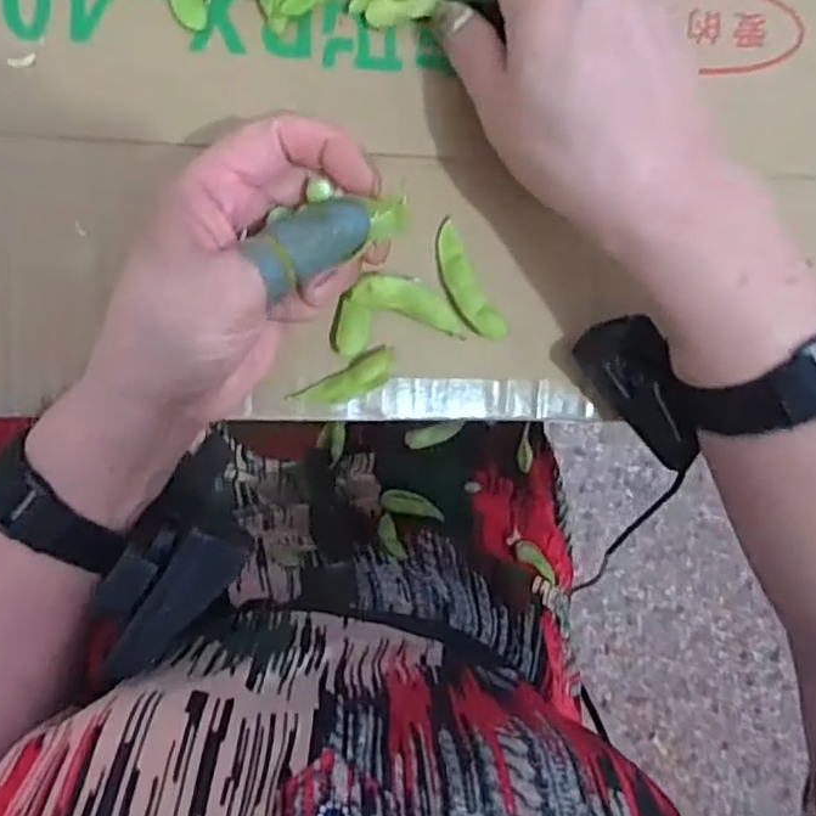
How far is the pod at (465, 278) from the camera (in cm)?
32.8
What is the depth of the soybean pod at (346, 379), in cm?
32.6
